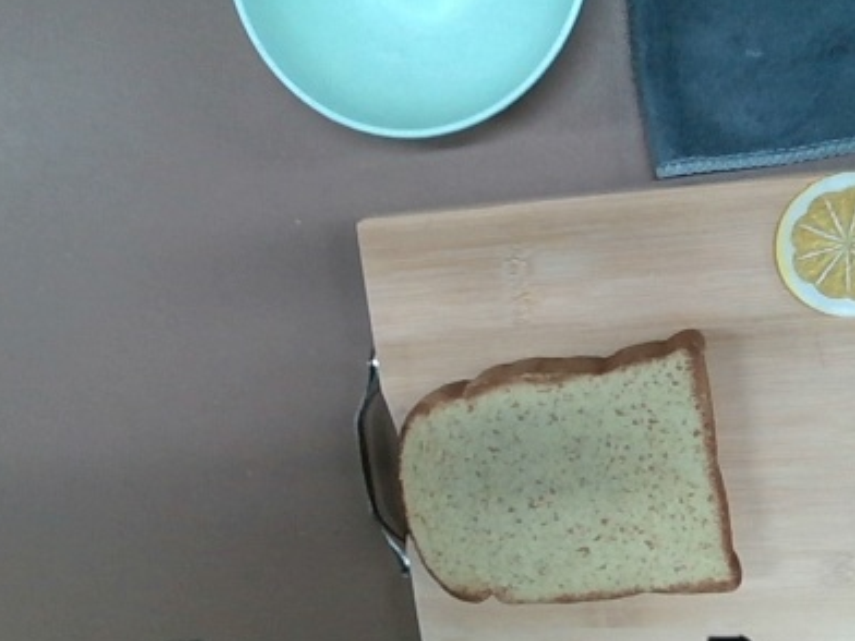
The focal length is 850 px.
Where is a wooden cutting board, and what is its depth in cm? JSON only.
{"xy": [827, 404], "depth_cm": 35.8}
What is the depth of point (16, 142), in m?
0.393
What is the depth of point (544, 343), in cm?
37.1
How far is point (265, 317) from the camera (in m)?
0.398
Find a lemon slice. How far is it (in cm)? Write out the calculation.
Pixel: (851, 236)
Edges: (852, 173), (852, 315)
Size in pixels = 315 - 173 = 142 px
Actual size ≈ 5.7 cm
Distance = focal length × actual size / size in pixels = 850 × 5.7 / 142 = 34.1 cm
